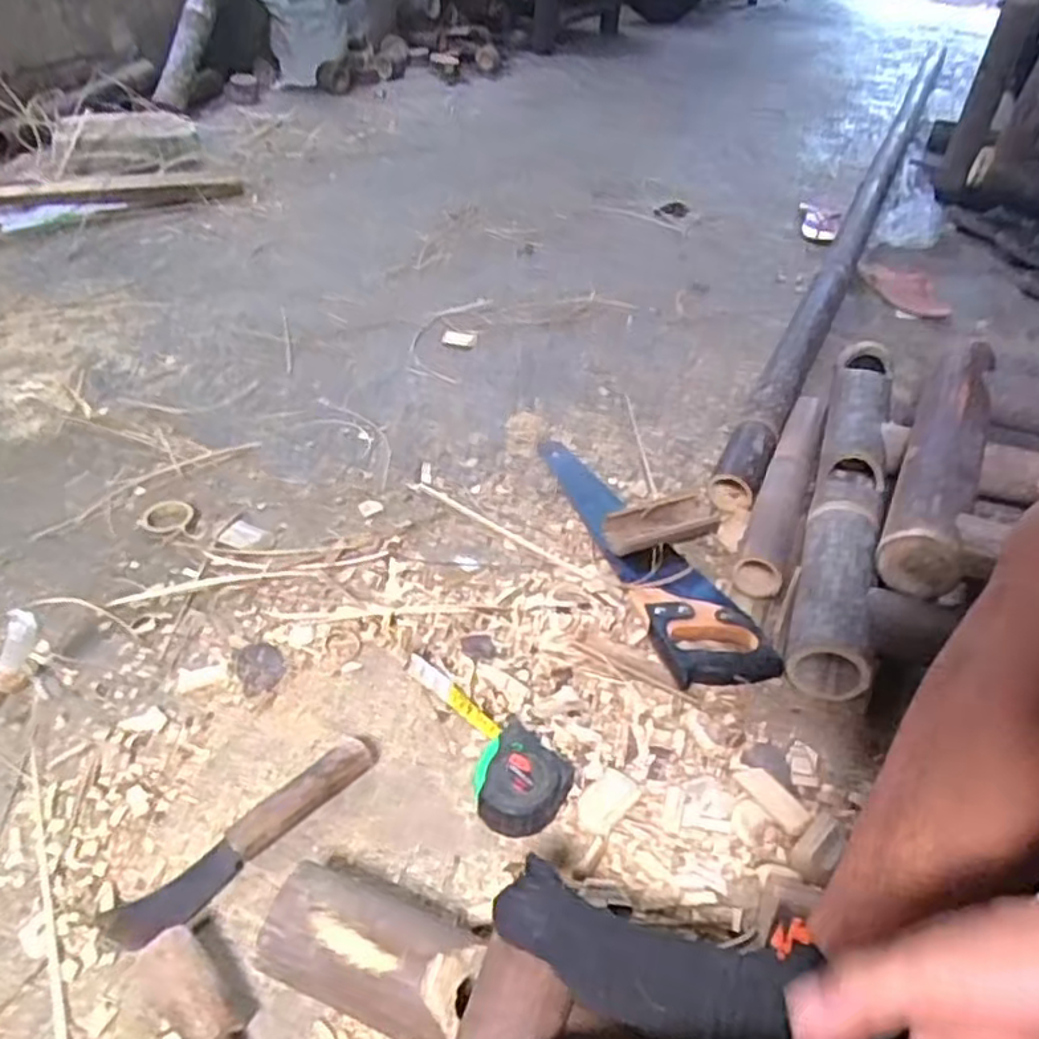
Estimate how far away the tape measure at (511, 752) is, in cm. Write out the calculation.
Edge pixels: (407, 664), (573, 786)
Real size across the line of sight ≈ 19.1 cm
Size in the image = √((573 − 407)² + (786 − 664)²) = 206 px
Focal length ≈ 810 px
Distance = focal length × real size ÷ size in the image = 810 × 19.1 ÷ 206 = 75.1 cm
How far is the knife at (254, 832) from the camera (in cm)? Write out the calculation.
Edge pixels: (112, 942), (379, 750)
Real size across the line of sight ≈ 26.8 cm
Size in the image = √((379 − 112)² + (942 − 750)²) = 329 px
Distance = focal length × real size ÷ size in the image = 810 × 26.8 ÷ 329 = 66.0 cm
